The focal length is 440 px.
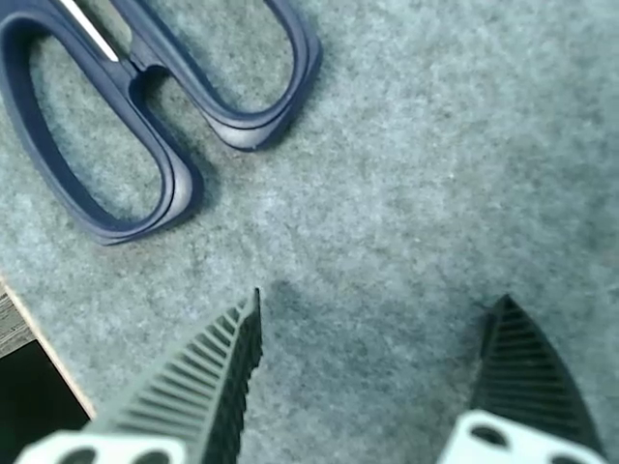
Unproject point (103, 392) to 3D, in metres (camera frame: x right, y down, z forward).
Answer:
(-0.061, 0.048, 0.131)

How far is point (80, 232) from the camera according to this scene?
0.124 meters

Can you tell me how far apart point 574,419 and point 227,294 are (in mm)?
84

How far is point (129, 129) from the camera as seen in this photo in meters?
0.110

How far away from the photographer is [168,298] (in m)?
0.124

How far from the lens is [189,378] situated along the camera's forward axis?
3.42 inches

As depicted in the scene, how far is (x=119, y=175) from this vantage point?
0.120m

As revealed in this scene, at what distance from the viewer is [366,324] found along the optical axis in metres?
0.118

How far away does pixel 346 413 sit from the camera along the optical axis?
0.122m

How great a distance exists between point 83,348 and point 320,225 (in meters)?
0.080

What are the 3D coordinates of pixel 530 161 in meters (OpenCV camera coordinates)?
(0.054, -0.017, 0.107)

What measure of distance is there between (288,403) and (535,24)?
0.116 metres

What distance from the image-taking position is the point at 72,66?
118mm

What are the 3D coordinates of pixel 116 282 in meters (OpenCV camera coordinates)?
(-0.055, 0.015, 0.125)

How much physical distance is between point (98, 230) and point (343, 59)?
7.7 centimetres

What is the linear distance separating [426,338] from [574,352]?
3.7 centimetres

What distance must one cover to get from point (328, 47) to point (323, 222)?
0.044 meters

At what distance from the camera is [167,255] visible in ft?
0.400

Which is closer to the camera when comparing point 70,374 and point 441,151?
point 441,151
